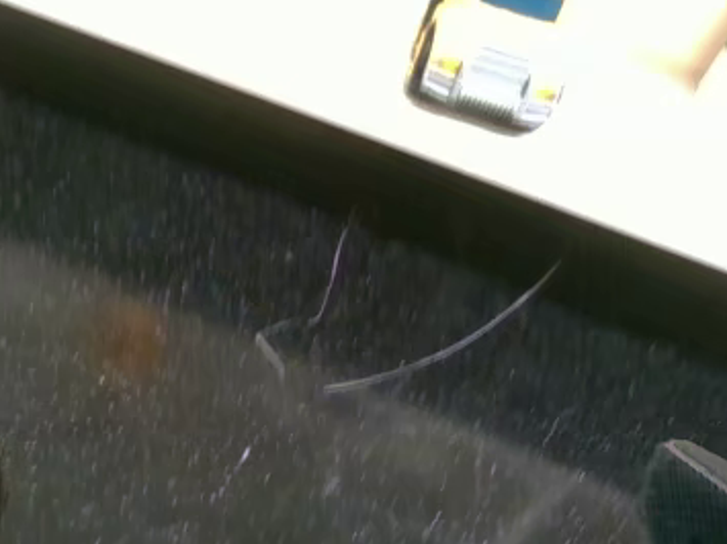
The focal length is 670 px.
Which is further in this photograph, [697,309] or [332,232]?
[697,309]

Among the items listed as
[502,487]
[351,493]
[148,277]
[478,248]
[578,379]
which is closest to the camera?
[351,493]

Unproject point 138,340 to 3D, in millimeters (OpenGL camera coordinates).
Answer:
(-97, -30, -277)

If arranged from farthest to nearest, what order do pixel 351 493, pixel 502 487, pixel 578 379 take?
pixel 578 379 → pixel 502 487 → pixel 351 493

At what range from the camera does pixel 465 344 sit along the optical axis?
33.8cm

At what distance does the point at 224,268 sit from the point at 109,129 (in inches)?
5.18

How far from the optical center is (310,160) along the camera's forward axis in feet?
1.377

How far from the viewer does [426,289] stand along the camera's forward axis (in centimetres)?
36.0

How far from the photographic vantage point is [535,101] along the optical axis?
0.283 metres

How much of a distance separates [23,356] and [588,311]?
11.59 inches

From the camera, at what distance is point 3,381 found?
9.49 inches

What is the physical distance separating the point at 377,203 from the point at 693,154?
16.5 centimetres

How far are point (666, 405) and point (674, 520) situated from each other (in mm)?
276

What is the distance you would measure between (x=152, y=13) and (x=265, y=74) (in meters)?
0.069

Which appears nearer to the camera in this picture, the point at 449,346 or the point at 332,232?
the point at 449,346

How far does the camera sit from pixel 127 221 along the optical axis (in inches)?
13.03

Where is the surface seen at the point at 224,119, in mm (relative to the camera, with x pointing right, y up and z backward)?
(-91, 99, -425)

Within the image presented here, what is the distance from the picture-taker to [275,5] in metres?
0.353

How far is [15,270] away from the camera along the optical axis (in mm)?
284

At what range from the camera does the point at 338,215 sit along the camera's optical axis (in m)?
0.387

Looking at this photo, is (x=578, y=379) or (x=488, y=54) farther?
(x=578, y=379)

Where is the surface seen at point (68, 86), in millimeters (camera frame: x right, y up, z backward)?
(-187, 118, -403)

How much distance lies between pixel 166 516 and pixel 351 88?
0.642ft
